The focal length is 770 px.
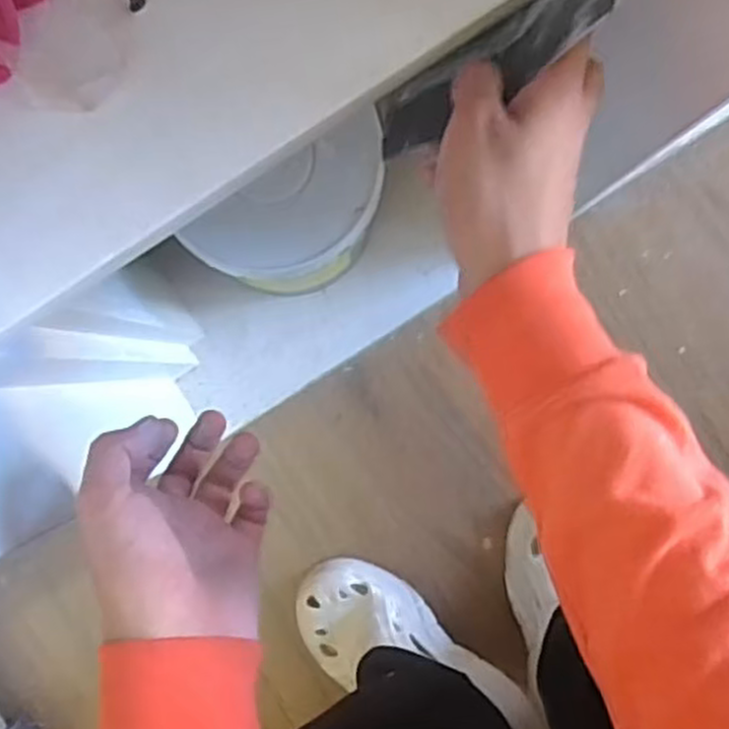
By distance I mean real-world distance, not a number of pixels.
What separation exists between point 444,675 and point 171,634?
43.6 cm

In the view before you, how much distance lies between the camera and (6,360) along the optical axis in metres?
0.358

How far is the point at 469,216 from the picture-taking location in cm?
29.2

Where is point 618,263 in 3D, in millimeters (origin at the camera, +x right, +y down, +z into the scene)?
(259, -102, 805)

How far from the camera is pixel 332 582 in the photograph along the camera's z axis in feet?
2.436

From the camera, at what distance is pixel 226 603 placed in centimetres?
29.7

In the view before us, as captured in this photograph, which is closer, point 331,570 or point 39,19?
point 39,19

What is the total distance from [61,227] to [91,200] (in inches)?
0.66

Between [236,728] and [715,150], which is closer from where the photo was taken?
[236,728]

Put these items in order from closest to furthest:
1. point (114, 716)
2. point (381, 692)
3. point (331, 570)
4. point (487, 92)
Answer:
point (114, 716) → point (487, 92) → point (381, 692) → point (331, 570)

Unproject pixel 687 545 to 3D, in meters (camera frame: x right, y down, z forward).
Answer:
(0.109, 0.061, 0.262)

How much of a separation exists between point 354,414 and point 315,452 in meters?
0.056

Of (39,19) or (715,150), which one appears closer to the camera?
(39,19)

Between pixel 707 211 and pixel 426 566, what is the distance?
45.2cm

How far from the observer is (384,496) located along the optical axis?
791 millimetres

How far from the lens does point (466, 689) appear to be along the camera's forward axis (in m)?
0.659

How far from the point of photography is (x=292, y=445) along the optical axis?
2.599 feet

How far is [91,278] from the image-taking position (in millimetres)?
321

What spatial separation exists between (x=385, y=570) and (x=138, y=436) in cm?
49.1

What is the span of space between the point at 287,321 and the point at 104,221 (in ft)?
1.470

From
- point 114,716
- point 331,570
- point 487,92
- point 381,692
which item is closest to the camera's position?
point 114,716

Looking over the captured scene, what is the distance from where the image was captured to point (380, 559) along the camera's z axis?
0.785 meters

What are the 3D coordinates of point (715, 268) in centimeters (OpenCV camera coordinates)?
(35.1, -9.5, 79.0)
